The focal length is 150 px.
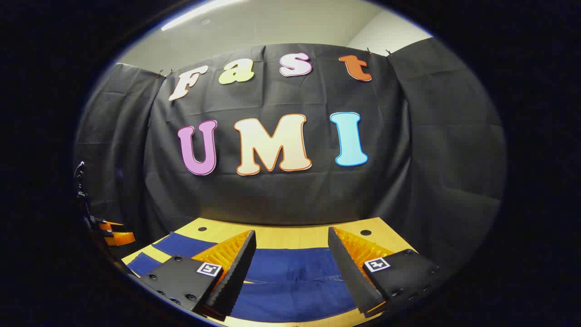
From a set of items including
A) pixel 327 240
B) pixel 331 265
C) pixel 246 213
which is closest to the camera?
pixel 331 265

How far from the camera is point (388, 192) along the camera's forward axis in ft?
2.261

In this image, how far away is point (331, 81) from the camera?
0.659 metres

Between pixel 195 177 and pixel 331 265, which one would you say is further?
pixel 195 177

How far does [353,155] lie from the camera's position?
2.201 ft

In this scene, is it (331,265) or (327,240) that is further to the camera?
(327,240)

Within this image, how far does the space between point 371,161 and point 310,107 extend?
44.0cm

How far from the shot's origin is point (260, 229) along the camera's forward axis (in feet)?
2.223

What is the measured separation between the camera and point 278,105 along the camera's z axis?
67.3 centimetres

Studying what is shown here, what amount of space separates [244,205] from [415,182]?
3.193 ft

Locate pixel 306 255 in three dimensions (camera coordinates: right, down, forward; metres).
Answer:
(0.058, 0.382, 0.461)

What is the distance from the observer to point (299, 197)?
0.698 meters

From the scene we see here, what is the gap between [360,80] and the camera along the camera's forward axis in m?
0.650

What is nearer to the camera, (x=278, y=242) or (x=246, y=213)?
(x=278, y=242)

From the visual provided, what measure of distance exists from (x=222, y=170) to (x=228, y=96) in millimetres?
475

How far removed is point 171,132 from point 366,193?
122.2 centimetres

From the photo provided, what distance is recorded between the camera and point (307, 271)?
36.3cm

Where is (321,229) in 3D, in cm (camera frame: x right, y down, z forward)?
(15.2, 35.4, 66.1)

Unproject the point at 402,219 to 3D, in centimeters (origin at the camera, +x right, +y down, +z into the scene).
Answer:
(72.4, 38.6, 67.8)

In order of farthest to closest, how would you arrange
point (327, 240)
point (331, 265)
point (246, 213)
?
1. point (246, 213)
2. point (327, 240)
3. point (331, 265)

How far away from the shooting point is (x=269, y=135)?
681mm

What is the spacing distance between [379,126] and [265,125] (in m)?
0.600

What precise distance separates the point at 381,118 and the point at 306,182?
579 mm
